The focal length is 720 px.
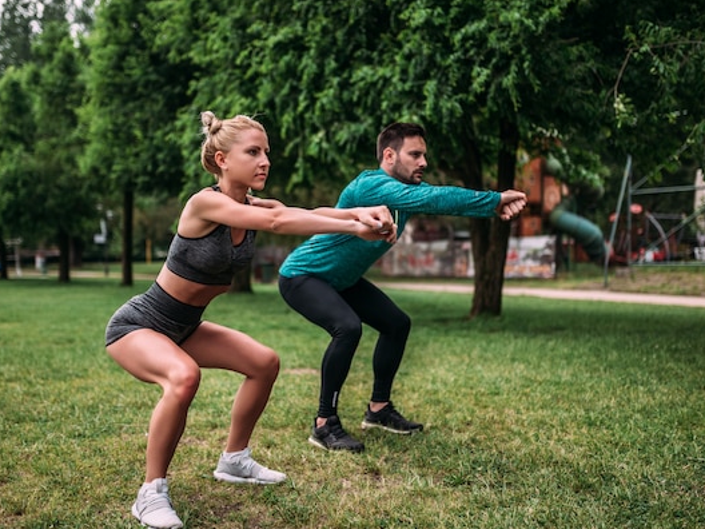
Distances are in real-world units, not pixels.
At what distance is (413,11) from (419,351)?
484 cm

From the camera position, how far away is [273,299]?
21.0m

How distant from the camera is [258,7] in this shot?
1313 cm

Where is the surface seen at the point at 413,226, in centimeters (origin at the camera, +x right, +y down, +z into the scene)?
(341, -213, 4048)

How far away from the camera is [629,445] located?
479cm

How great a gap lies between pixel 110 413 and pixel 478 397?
317 cm

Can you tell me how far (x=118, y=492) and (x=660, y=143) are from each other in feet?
33.9

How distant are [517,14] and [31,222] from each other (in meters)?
27.3

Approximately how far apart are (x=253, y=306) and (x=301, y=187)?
363 centimetres

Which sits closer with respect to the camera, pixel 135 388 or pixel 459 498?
pixel 459 498

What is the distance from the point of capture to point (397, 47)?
37.0 ft

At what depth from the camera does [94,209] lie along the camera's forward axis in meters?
32.4

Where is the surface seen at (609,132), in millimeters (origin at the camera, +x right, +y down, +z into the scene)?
(3869, -1979, 10878)

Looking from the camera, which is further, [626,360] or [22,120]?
[22,120]

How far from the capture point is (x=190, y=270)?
3661 mm

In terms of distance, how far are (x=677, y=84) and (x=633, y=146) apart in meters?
2.20

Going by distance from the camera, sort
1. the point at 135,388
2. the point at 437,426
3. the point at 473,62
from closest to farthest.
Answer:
the point at 437,426
the point at 135,388
the point at 473,62

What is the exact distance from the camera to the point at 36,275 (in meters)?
45.7

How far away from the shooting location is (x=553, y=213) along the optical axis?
36.4 m

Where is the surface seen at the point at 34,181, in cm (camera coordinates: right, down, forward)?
(-1358, -356, 3074)

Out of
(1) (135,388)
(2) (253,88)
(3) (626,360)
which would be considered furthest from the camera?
(2) (253,88)

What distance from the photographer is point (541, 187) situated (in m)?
36.2
